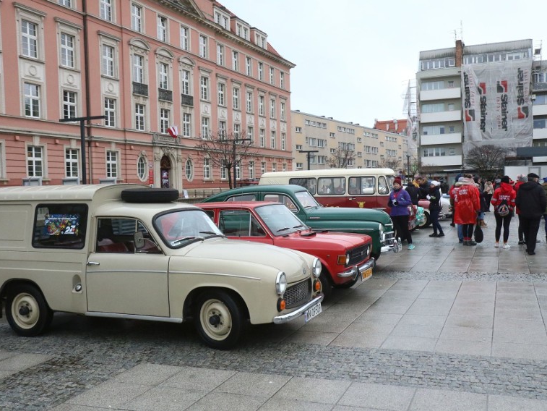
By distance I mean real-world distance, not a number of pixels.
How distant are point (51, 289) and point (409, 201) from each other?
9400 mm

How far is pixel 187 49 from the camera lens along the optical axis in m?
47.0

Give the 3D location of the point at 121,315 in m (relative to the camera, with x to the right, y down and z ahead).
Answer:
(-1.82, 1.31, 6.31)

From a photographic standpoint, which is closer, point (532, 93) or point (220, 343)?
point (220, 343)

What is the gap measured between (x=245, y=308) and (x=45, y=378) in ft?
7.13

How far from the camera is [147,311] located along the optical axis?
6.20 m

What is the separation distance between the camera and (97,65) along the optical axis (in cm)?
3669

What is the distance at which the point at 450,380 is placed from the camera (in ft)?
16.0

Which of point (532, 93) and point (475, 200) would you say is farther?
point (532, 93)

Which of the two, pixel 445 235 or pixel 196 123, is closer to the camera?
pixel 445 235

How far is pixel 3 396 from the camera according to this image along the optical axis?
485 centimetres

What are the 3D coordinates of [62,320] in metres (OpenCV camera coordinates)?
(-3.09, 1.69, 7.69)

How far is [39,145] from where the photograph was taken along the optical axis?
32.7 meters

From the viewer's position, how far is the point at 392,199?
1375cm

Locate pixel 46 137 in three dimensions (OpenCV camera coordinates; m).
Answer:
(-14.32, -4.31, 33.11)

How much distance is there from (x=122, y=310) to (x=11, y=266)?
1.79 meters

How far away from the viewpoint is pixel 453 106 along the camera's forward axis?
74822mm

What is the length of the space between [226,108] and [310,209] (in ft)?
139

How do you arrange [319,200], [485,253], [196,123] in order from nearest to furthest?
[485,253] → [319,200] → [196,123]

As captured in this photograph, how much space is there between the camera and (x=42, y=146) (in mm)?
33046

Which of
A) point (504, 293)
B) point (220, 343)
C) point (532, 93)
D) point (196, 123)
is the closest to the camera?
point (220, 343)

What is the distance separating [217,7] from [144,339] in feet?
168

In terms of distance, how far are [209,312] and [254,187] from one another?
209 inches
